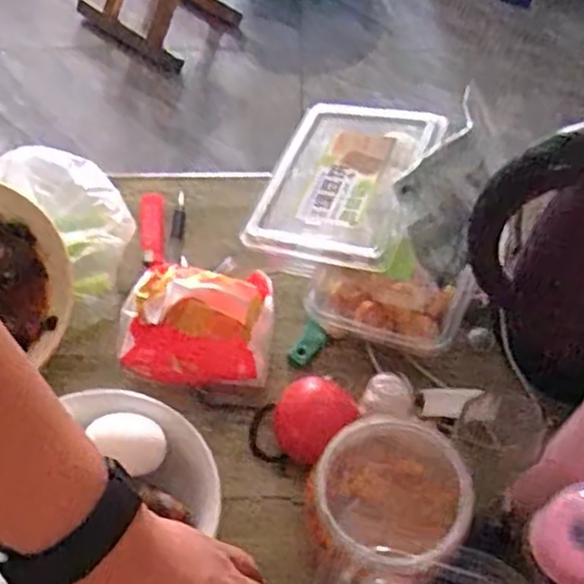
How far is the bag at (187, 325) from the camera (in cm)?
58.6
